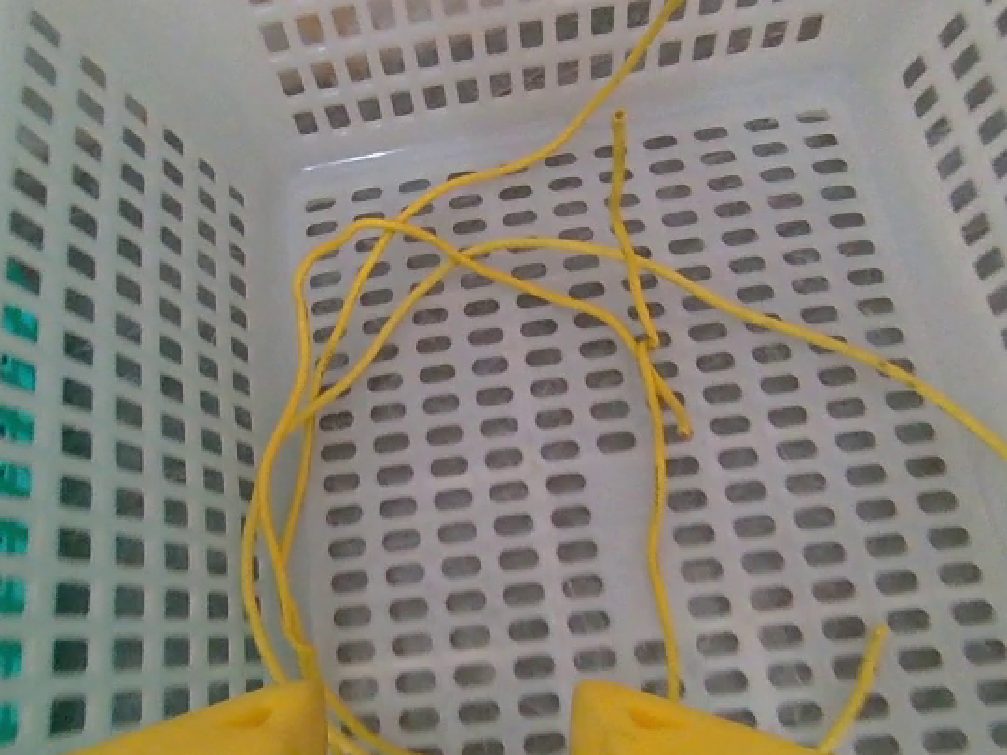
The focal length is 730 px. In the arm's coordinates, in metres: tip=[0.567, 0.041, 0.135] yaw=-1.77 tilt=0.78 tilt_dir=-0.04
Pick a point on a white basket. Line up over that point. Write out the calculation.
White basket: pixel (148, 157)
Spot straight below the gripper: (510, 697)
Offset right in the picture ≈ -0.081 m
Offset up in the picture ≈ 0.128 m
Picture right, in the arm's axes = (cos(yaw), sin(yaw)) = (cos(-1.77), sin(-1.77)) = (-0.198, -0.980)
Picture up, in the arm's axes = (-sin(yaw), cos(yaw)) = (0.980, -0.198)
Move = offset right × picture right + offset up × picture up = -0.081 × (-0.198, -0.980) + 0.128 × (0.980, -0.198) = (0.141, 0.054) m
Goal = tip + move = (0.567, 0.041) + (0.141, 0.054) = (0.708, 0.095) m
Length of the move = √(0.141² + 0.054²) = 0.151 m
Already lined up (within 0.02 m)? 0.151 ≥ 0.02, so no
